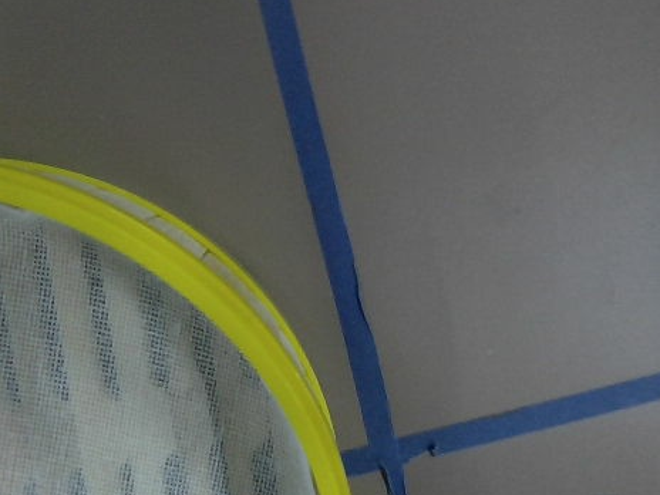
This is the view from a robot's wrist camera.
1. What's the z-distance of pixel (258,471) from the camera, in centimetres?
20.5 cm
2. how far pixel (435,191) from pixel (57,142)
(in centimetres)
12.3 cm
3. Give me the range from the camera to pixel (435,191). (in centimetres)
22.2 cm
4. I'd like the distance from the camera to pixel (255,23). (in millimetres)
212 mm
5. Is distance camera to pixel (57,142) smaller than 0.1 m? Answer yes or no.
No
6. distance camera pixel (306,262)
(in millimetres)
221 mm
